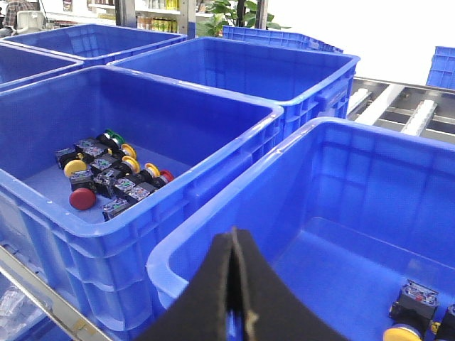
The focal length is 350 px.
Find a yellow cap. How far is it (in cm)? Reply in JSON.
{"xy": [73, 166], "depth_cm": 61.6}
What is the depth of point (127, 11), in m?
1.240
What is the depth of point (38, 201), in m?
0.315
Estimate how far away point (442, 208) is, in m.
0.416
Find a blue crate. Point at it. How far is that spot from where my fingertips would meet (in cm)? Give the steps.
Where the fingertips would meet: at (234, 258), depth ~ 11.7 cm
Blue crate: at (202, 135), depth ~ 59.4 cm
Forward = object depth - fingertip depth = 59.4 - 11.7 = 47.7 cm
Right of the fingertips ~ -4.1 cm
Down from the fingertips ~ -7.8 cm
Distance = sqrt(forward**2 + right**2 + down**2) = sqrt(47.7**2 + (-4.1)**2 + (-7.8)**2) = 48.5 cm
